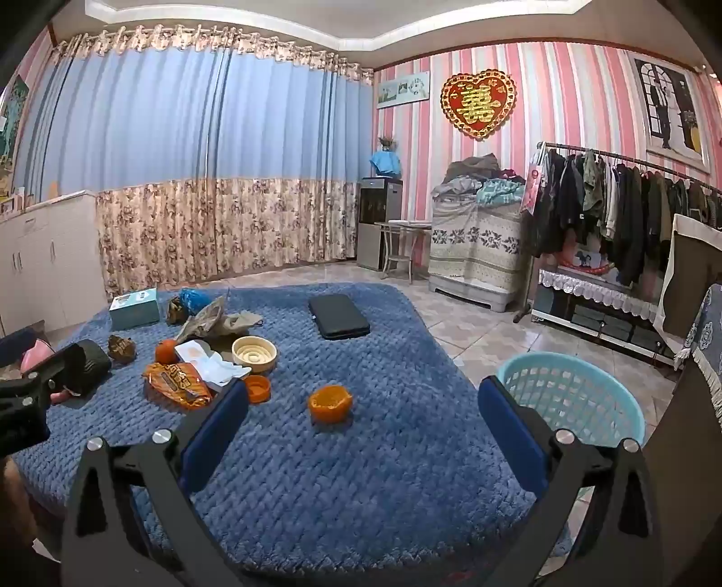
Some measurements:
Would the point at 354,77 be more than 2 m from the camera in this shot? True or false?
True.
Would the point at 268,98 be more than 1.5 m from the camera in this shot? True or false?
True.
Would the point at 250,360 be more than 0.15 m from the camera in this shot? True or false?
True.
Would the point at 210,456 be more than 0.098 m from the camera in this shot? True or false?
False.
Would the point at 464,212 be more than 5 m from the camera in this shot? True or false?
False.
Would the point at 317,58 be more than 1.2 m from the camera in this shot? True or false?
True.
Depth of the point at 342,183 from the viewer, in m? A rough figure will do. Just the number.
3.0
